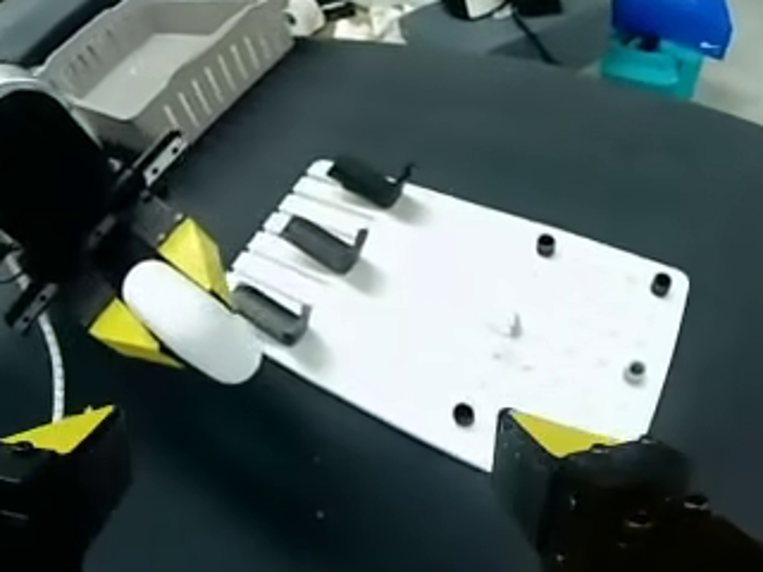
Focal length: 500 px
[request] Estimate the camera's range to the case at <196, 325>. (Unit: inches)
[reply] The depth is 6.3 in.
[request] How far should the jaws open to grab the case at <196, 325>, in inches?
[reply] The case at <196, 325>: about 0.9 in.
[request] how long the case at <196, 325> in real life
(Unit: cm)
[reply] About 5.8 cm, I think.
